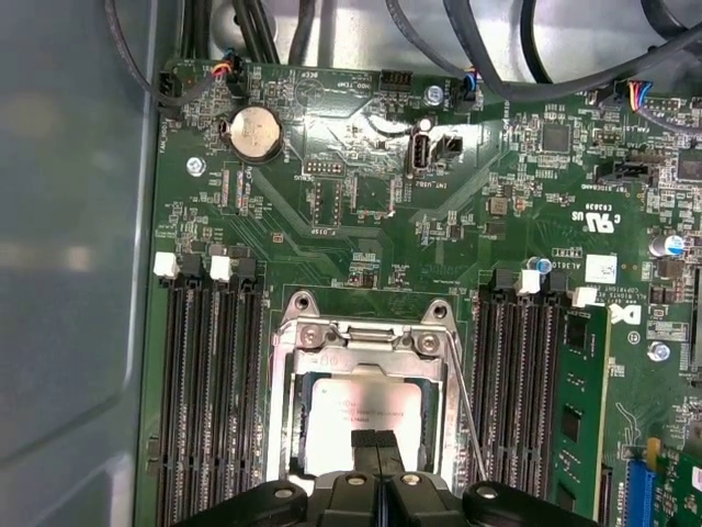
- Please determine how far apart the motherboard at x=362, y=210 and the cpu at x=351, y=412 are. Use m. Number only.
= 0.080
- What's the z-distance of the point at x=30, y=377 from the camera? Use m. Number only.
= 0.115
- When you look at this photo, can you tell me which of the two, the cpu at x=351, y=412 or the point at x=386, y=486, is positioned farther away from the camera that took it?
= cpu at x=351, y=412
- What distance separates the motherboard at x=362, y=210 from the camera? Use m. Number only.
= 0.177
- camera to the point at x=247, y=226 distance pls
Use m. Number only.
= 0.176
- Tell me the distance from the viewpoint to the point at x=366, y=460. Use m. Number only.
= 0.129
